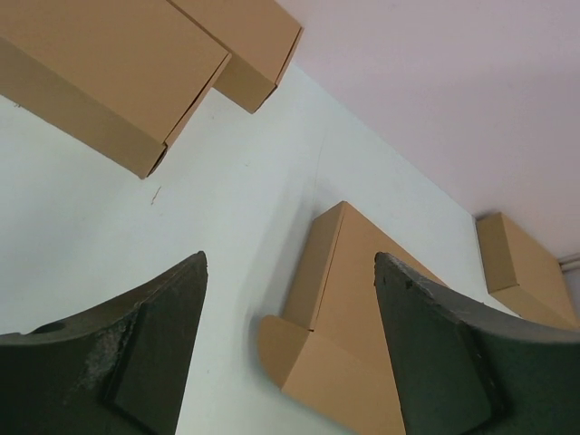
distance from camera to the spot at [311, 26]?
22.5 inches

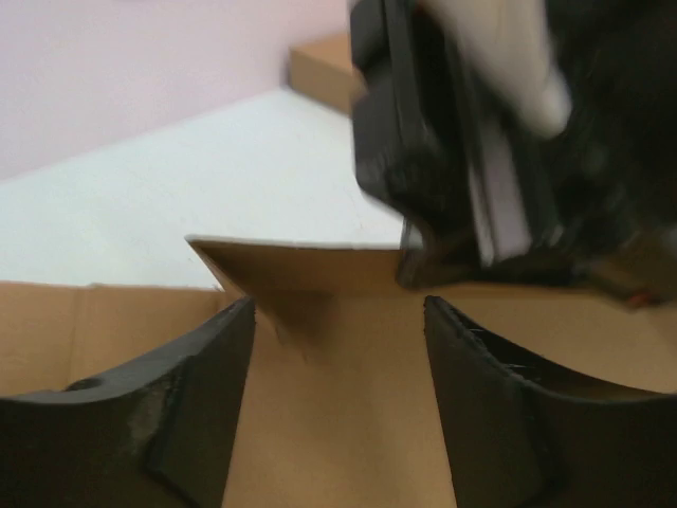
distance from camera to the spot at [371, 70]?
3.1 inches

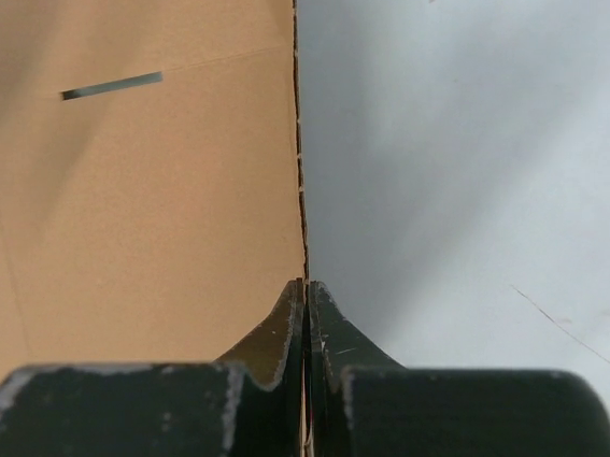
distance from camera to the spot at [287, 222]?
8.1 inches

